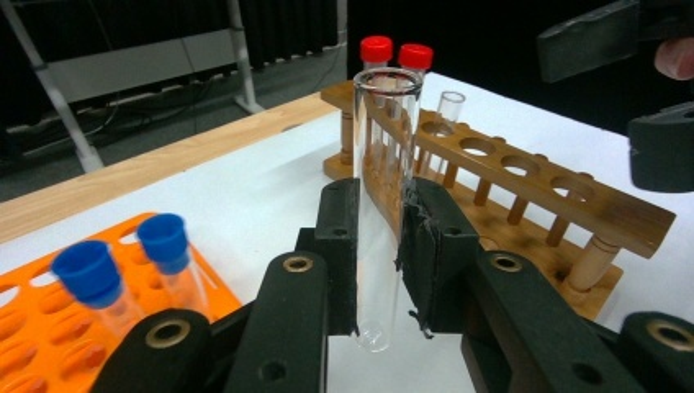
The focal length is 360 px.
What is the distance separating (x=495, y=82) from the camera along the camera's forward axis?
1003 mm

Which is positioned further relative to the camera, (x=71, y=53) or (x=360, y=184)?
(x=71, y=53)

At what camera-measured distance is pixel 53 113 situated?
172.3 cm

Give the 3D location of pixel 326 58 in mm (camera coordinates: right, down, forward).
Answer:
(-140, -955, 2438)

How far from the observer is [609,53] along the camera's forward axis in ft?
0.56

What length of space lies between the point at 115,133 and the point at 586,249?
6.261 feet

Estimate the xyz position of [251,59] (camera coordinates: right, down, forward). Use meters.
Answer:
(-0.588, -0.845, 2.178)

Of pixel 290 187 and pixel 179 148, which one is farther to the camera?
pixel 179 148

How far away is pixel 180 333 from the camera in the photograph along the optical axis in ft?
0.20

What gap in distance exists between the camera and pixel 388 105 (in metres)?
0.07

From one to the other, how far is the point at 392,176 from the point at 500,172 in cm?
15.0

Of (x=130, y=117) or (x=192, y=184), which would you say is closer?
(x=192, y=184)

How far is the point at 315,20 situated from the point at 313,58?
0.23 m

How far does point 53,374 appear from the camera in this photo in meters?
0.15

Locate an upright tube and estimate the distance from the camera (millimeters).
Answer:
(382, 164), 76 millimeters

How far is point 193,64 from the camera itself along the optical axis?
5.190 ft

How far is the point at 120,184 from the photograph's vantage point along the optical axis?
1.202 ft

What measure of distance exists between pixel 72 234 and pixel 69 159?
155.2 cm
